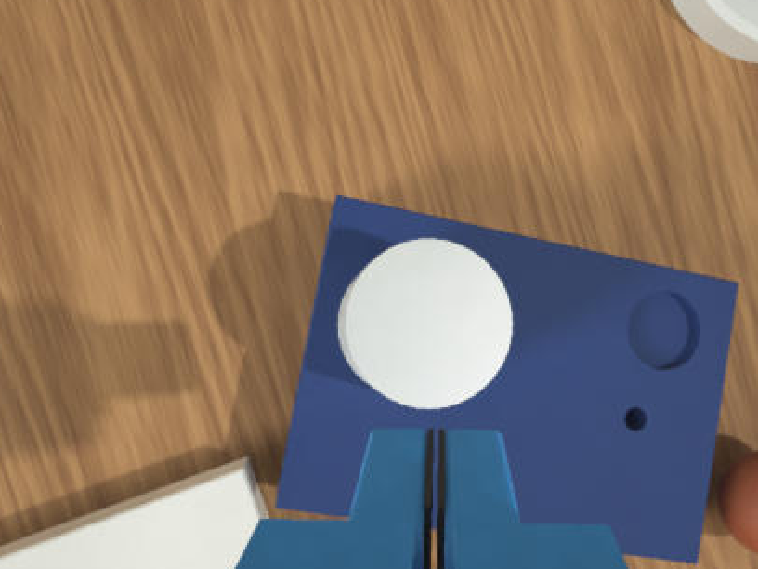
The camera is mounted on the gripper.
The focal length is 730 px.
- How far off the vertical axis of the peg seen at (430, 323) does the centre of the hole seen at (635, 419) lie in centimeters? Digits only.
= 8.5
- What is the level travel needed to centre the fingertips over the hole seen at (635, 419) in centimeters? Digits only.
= 8.7
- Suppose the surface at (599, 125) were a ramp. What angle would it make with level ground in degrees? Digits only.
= 0
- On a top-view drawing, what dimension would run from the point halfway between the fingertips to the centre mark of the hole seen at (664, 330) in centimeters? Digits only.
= 10.3
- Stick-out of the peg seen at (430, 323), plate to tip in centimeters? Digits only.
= 3.7
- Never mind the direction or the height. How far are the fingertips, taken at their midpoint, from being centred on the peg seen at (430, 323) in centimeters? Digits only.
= 3.4
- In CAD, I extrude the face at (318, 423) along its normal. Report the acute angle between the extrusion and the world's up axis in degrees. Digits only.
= 0
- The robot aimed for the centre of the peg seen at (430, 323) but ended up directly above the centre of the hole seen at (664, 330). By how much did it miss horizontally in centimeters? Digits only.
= 9.0
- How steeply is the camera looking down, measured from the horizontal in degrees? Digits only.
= 83
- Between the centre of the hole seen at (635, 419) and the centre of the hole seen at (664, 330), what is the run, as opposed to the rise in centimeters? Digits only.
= 3.3
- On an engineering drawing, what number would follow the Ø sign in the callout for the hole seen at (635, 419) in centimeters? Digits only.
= 0.8
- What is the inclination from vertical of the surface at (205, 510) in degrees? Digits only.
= 90
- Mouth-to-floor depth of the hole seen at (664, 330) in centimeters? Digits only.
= 0.4
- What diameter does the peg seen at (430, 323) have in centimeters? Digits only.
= 4.7
